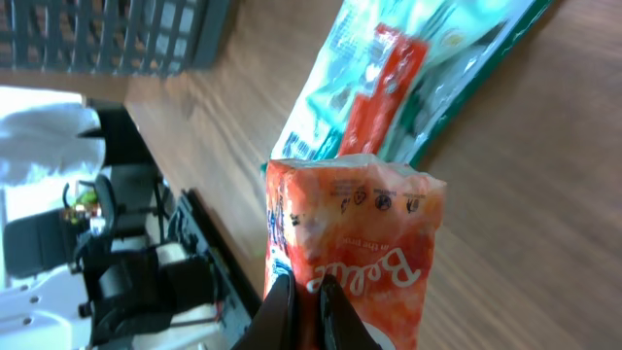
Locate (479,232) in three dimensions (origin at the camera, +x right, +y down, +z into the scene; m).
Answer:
(0.111, 0.038, 0.203)

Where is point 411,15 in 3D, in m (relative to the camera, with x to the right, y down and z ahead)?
(0.059, -0.090, 0.178)

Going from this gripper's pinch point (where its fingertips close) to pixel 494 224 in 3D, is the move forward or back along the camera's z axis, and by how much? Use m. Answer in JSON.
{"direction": "forward", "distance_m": 0.102}

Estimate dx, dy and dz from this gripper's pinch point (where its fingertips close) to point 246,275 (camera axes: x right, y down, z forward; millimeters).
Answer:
(-79, 95, 309)

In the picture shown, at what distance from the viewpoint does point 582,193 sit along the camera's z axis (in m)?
0.17

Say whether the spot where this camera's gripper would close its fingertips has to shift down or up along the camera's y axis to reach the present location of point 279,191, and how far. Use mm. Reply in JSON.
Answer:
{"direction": "up", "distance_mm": 30}

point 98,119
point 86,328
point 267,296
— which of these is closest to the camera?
point 267,296

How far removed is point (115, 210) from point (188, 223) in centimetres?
242.3

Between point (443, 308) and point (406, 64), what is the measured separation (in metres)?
0.17

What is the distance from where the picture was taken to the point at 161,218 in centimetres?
287.2

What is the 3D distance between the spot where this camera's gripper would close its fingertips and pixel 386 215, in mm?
33

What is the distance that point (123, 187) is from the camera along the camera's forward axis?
8.516ft

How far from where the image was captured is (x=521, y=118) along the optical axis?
0.18m

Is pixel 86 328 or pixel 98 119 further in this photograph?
pixel 98 119

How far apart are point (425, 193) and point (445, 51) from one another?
0.364 feet

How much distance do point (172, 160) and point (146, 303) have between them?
30.7 cm

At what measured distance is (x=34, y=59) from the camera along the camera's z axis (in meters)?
0.31

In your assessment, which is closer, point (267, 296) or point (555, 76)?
point (267, 296)

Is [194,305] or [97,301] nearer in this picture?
[97,301]

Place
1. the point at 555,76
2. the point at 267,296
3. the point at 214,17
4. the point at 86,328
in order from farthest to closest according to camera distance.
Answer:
the point at 214,17 > the point at 86,328 > the point at 555,76 > the point at 267,296

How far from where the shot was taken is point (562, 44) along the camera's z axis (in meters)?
0.17

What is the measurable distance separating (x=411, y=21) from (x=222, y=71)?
0.30 m

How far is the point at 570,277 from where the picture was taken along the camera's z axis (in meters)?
0.17

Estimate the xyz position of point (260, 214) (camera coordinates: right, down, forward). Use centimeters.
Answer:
(-5.6, 4.7, 37.5)

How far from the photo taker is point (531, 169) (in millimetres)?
181

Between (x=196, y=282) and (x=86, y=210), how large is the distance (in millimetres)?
2634

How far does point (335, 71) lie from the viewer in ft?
0.86
